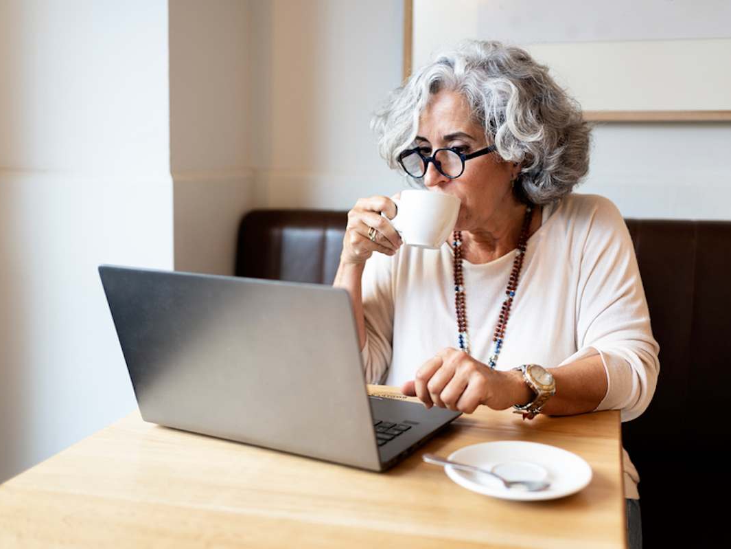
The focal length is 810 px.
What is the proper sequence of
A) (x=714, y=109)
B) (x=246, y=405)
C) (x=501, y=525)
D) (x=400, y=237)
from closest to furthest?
(x=501, y=525), (x=246, y=405), (x=400, y=237), (x=714, y=109)

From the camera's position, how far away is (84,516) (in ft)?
2.73

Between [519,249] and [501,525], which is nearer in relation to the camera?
[501,525]

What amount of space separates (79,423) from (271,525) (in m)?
1.36

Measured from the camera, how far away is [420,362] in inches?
60.1

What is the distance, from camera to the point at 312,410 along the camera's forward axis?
913mm

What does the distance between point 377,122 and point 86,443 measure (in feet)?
2.91

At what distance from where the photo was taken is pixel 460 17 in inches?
81.5

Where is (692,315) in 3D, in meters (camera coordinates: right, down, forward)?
(0.73, 0.09, 1.79)

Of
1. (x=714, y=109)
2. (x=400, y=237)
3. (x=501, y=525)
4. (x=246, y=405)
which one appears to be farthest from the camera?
(x=714, y=109)

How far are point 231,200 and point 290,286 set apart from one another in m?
1.34

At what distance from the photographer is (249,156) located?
227 centimetres

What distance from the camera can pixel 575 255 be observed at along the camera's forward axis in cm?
148

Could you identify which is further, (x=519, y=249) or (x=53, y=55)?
(x=53, y=55)

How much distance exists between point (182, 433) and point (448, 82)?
2.63 ft

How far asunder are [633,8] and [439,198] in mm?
1011

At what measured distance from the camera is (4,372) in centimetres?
204

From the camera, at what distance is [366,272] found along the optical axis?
1614 millimetres

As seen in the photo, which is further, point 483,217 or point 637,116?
point 637,116

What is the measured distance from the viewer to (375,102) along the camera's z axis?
2176 millimetres

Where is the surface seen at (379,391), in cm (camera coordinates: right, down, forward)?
(2, 18, 125)

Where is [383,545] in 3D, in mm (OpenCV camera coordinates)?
(17, 250, 752)

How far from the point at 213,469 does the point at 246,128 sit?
4.76 feet
